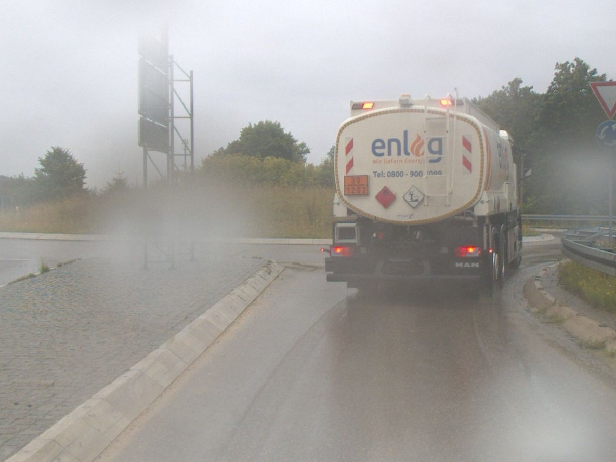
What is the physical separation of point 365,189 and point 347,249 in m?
0.94

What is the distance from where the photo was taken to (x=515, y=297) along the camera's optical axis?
12.2 meters

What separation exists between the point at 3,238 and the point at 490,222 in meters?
21.1

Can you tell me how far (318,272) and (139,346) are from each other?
5171 mm

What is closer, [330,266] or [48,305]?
[48,305]

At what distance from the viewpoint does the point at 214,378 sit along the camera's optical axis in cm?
737

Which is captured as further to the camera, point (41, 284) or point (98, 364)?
point (41, 284)

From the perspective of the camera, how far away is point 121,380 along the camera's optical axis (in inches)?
264

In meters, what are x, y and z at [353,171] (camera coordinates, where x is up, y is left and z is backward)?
(0.88, -0.71, -13.06)

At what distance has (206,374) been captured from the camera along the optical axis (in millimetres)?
7820

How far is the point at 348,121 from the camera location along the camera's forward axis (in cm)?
1298

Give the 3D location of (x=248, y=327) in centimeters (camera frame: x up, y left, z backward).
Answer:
(-111, 71, -1023)

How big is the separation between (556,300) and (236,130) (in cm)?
540

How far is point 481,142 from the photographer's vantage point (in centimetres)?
1227

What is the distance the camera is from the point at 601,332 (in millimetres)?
10066

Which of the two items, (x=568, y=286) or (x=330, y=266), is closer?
(x=568, y=286)

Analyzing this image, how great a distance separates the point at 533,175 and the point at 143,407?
772cm

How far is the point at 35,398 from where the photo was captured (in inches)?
237

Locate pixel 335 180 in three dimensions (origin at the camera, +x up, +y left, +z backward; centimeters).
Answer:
(76, -43, -1315)

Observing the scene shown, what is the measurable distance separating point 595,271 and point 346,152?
425cm

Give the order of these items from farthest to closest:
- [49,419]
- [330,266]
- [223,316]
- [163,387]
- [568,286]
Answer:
[330,266] > [568,286] > [223,316] > [163,387] > [49,419]

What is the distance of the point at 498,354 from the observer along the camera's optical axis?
40.2 feet

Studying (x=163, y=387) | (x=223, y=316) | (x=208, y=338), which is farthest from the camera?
(x=223, y=316)
